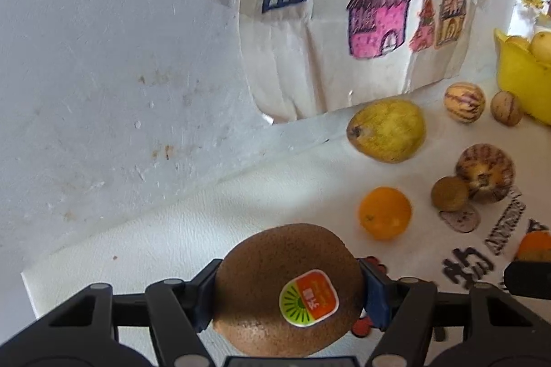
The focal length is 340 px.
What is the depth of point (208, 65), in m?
0.19
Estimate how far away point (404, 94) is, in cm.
34.5
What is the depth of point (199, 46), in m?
0.18
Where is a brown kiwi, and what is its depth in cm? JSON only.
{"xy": [287, 286], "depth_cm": 10.8}
